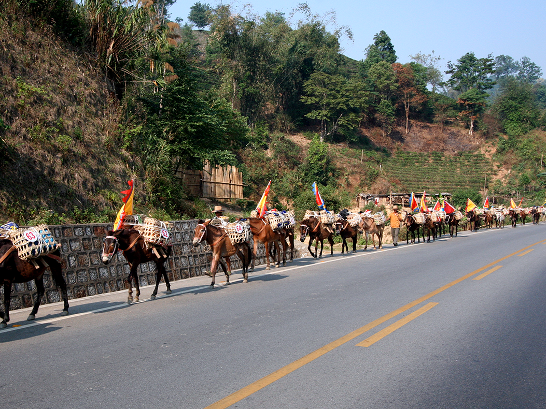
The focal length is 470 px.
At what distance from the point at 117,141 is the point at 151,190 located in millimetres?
2784

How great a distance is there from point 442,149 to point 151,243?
75.4 meters

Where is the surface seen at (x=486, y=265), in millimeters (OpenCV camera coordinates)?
(6779, 1939, 14995)

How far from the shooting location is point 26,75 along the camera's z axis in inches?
734

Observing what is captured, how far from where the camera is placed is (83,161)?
59.5ft

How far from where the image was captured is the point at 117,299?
33.7 feet

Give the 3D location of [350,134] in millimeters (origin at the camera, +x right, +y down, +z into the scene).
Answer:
(10795, -9692, 65099)

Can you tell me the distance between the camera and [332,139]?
214 ft

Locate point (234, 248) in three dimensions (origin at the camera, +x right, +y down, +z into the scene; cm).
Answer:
(-102, 118, 1237)

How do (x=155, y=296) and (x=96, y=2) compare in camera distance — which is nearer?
(x=155, y=296)

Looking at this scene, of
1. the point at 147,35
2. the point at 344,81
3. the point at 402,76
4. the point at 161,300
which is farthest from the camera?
the point at 402,76

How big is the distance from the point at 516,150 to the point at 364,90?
102ft

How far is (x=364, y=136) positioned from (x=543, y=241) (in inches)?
1931

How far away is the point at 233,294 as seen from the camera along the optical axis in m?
10.6

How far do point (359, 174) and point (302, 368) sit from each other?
54912 millimetres

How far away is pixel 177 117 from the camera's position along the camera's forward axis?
78.6ft

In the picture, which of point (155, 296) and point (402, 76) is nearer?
point (155, 296)

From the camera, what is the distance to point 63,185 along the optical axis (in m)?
16.6

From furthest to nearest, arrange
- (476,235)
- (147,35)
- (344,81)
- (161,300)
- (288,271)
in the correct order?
(344,81)
(476,235)
(147,35)
(288,271)
(161,300)

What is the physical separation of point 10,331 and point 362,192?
5103cm

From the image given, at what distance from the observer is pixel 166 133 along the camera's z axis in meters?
23.8

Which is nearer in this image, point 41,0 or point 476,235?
point 41,0

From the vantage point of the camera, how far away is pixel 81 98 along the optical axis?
66.9ft
